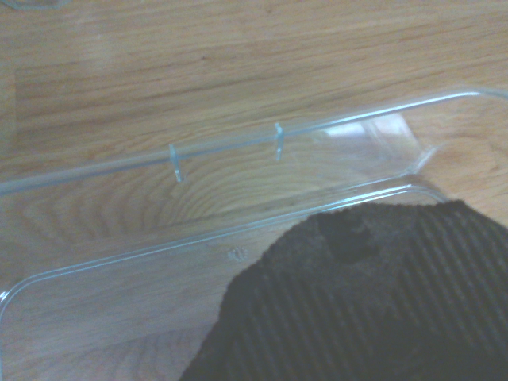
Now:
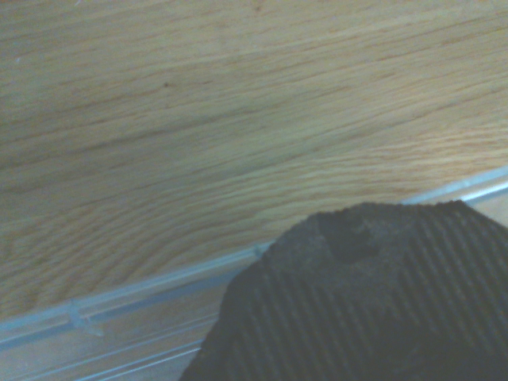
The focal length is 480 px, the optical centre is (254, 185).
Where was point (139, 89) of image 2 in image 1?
[184, 60]
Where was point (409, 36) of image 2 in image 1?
[376, 34]
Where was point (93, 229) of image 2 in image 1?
[150, 150]
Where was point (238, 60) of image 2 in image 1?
[255, 44]
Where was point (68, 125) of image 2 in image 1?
[134, 81]
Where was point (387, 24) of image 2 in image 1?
[361, 25]
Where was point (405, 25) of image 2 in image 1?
[373, 26]
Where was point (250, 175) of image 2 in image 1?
[262, 121]
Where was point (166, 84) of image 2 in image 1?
[203, 57]
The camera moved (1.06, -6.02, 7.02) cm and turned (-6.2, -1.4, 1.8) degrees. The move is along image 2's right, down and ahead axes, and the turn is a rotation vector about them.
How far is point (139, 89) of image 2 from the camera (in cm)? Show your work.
In image 1: (184, 60)
Lens distortion: small
Without the rotation = (184, 60) rotated by (6.2, 1.4, -1.8) degrees = (189, 5)
Disparity in y = 5 - 89 = -84 px
Pixels from centre = 5 - 185 = -180 px
Depth = (focal length * move down - pixels from centre * move ahead) / disparity = (480 * (-6.02) - (-180) * 7.02) / (-84) = (-2889.6 - (-1263.6)) / (-84) = -1626 / (-84) = 19.4 cm
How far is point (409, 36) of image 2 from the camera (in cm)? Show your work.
In image 1: (376, 34)
Lens distortion: small
Without the rotation = (376, 34) rotated by (6.2, 1.4, -1.8) degrees = (388, -31)
Disparity in y = -31 - 36 = -67 px
Pixels from centre = -31 - 185 = -216 px
Depth = (focal length * move down - pixels from centre * move ahead) / disparity = (480 * (-6.02) - (-216) * 7.02) / (-67) = (-2889.6 - (-1516.32)) / (-67) = -1373.28 / (-67) = 20.5 cm
